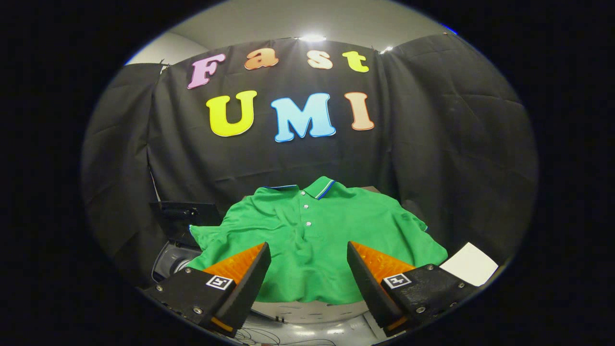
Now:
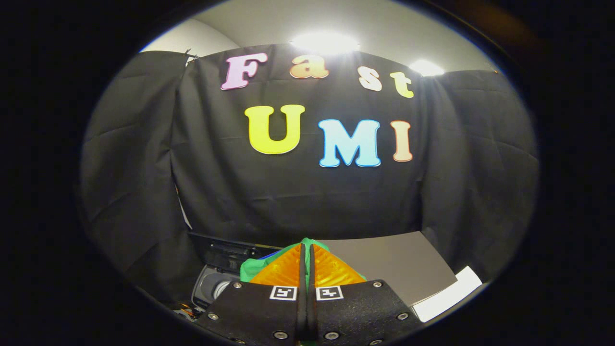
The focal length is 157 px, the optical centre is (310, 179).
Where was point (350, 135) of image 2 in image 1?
[302, 109]
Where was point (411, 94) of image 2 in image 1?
[366, 68]
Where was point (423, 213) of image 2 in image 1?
[399, 185]
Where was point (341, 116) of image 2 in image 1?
[292, 94]
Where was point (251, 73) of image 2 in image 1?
[211, 71]
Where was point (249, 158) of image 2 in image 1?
[211, 143]
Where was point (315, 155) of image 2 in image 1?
[271, 132]
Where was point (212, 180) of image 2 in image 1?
[182, 166]
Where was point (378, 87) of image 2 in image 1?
[329, 66]
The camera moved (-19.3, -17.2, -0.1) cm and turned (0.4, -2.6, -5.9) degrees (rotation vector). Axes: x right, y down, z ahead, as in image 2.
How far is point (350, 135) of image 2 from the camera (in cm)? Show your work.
In image 1: (302, 109)
Lens distortion: too large to triangulate
Depth ≈ 84.4 cm
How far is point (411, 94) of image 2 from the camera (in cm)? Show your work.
In image 1: (366, 68)
Lens distortion: too large to triangulate
Depth ≈ 81.0 cm
